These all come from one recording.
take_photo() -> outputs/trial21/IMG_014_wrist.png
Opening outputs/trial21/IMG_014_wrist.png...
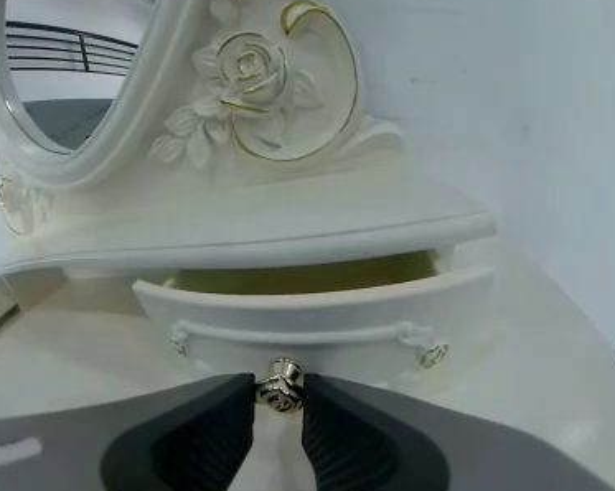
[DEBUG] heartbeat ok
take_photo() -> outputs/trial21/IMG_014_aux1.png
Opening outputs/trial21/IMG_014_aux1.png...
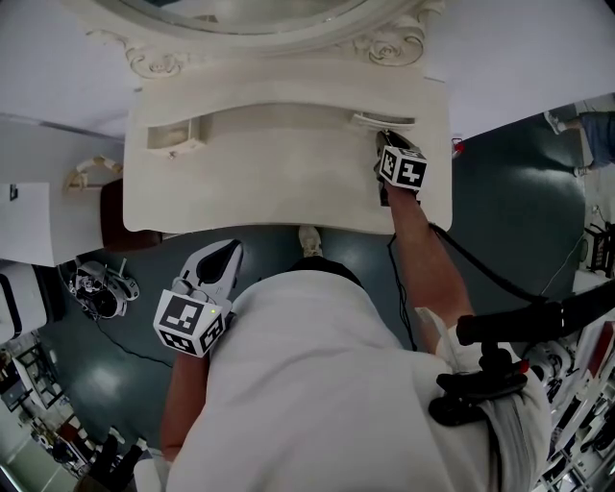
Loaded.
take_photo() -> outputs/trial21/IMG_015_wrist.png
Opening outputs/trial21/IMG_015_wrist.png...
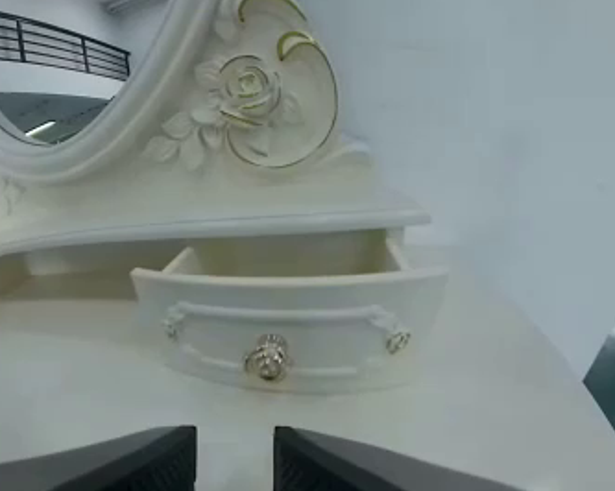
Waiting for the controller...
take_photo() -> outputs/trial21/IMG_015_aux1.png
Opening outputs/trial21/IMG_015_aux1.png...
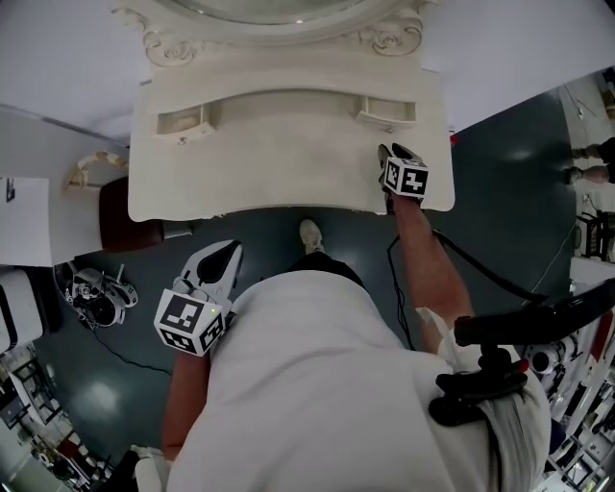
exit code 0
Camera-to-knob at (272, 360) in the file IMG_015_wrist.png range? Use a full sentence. The image puts the knob at (272, 360) in the file IMG_015_wrist.png at a depth of 13.8 centimeters.
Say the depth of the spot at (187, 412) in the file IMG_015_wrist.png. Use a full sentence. Looking through the camera, the spot at (187, 412) in the file IMG_015_wrist.png is about 13.4 centimeters away.
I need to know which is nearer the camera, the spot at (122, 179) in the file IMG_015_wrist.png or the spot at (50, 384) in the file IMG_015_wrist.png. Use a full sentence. From the camera's viewpoint, the closer of the spot at (122, 179) in the file IMG_015_wrist.png and the spot at (50, 384) in the file IMG_015_wrist.png is the spot at (50, 384) in the file IMG_015_wrist.png.
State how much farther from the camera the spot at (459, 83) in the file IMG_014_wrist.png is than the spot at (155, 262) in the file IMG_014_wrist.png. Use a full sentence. The extra depth of the spot at (459, 83) in the file IMG_014_wrist.png over the spot at (155, 262) in the file IMG_014_wrist.png is 6.3 centimeters.
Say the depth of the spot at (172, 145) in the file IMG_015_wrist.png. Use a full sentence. In camera coordinates, the spot at (172, 145) in the file IMG_015_wrist.png has a depth of 28.5 centimeters.
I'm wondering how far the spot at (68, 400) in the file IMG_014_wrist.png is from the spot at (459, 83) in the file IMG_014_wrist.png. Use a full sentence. The 3D distance between the spot at (459, 83) in the file IMG_014_wrist.png and the spot at (68, 400) in the file IMG_014_wrist.png comes to 42.7 centimeters.
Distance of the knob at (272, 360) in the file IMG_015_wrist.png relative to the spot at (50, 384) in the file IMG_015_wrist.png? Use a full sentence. A straight line from the spot at (50, 384) in the file IMG_015_wrist.png to the knob at (272, 360) in the file IMG_015_wrist.png would be 18.0 centimeters long.
